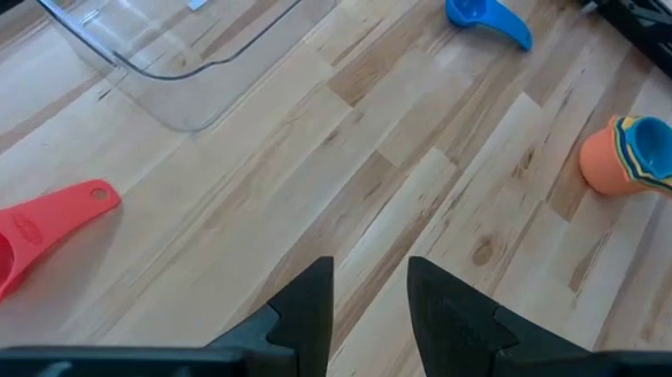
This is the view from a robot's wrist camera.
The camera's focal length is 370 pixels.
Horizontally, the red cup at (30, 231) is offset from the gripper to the left.
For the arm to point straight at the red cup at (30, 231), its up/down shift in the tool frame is 5.0 cm down.
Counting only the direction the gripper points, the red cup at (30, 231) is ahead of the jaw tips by 14.6 cm.
